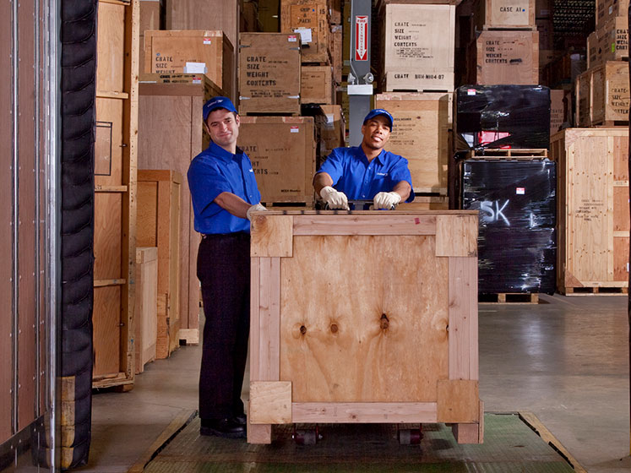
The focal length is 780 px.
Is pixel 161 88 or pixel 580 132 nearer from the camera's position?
pixel 161 88

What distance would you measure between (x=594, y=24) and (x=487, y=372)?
10.6 m

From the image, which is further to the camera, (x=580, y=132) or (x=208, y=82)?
(x=580, y=132)

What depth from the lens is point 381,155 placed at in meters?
5.24

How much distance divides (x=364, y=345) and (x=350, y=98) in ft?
12.8

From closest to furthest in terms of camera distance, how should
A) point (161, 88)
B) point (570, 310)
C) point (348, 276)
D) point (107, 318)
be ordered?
1. point (348, 276)
2. point (107, 318)
3. point (161, 88)
4. point (570, 310)

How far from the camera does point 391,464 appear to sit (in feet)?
12.2

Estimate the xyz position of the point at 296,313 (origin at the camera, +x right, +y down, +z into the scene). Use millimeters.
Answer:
(-85, 341, 3430)

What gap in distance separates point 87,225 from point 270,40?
595 cm

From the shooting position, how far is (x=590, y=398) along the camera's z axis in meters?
5.17

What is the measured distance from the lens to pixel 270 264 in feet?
11.2

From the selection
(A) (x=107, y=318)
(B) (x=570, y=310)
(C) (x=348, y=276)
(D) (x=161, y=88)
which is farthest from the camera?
(B) (x=570, y=310)

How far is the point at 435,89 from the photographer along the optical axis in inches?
382

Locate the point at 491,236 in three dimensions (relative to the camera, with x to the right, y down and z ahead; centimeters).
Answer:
(224, -1, 979)

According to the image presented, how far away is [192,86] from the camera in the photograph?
6.94m

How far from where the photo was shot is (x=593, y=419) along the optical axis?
15.3 feet

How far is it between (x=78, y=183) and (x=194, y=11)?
727 centimetres

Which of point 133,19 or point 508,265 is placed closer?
point 133,19

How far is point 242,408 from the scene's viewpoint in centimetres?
433

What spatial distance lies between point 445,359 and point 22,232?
1876 millimetres

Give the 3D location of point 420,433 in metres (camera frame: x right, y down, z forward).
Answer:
(0.54, 1.02, 3.98)

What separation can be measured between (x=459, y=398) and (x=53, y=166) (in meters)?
2.08

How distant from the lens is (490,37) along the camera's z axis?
10.3m
